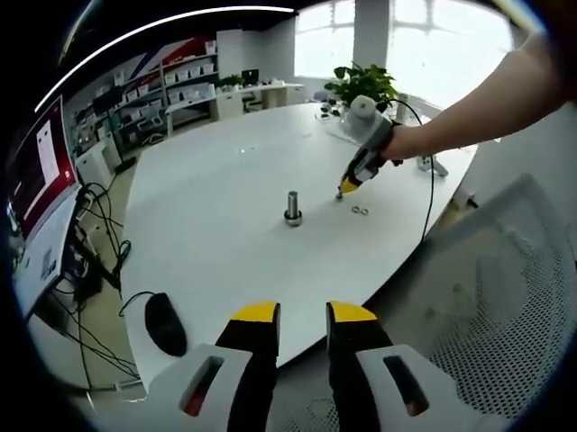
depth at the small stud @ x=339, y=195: 42.3 cm
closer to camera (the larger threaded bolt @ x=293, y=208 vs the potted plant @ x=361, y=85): the larger threaded bolt
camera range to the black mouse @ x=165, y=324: 20.2 cm
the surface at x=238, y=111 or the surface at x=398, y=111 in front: the surface at x=398, y=111
